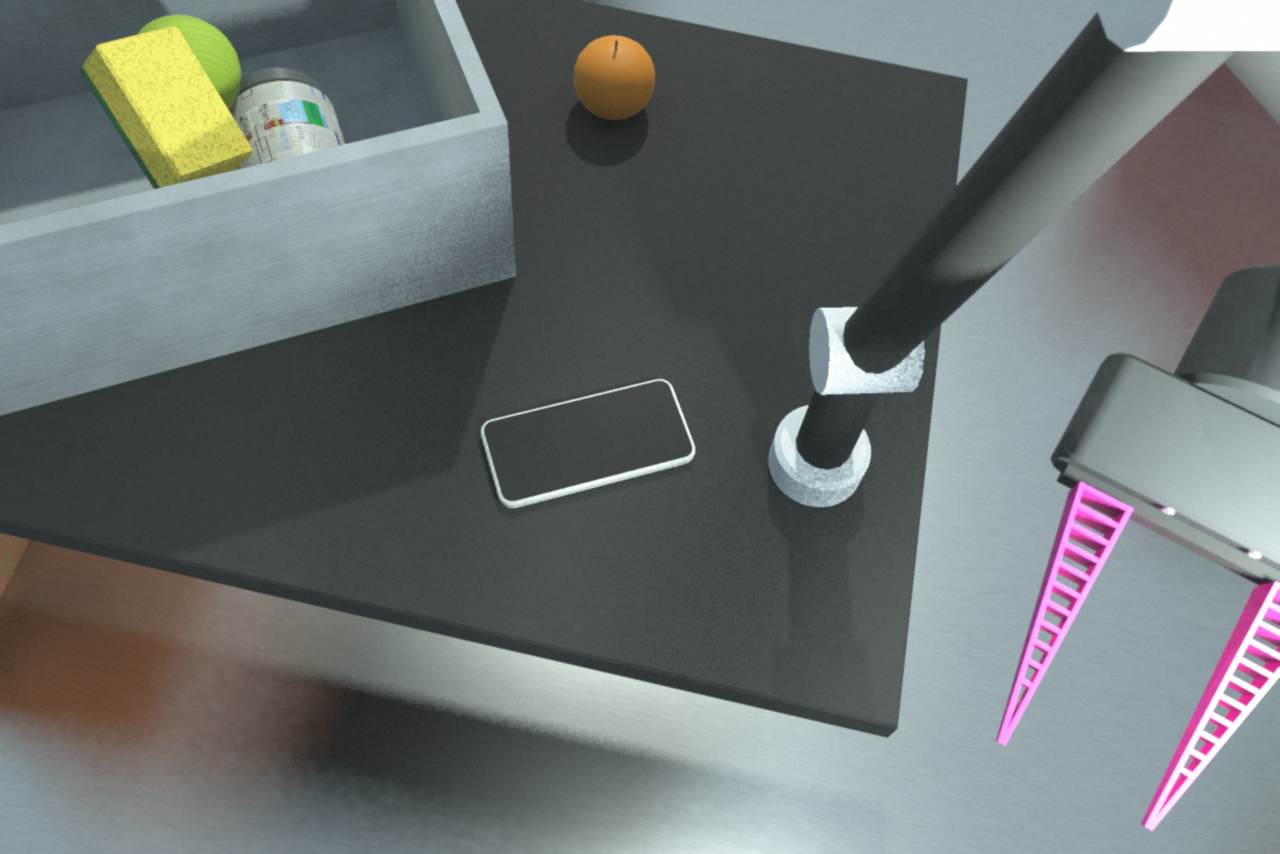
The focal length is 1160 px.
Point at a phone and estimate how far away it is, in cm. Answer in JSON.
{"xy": [586, 443], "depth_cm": 82.9}
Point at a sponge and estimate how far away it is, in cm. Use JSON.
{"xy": [165, 107], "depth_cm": 76.0}
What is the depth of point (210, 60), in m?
0.818
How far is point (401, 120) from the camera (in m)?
0.968
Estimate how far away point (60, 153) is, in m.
0.930
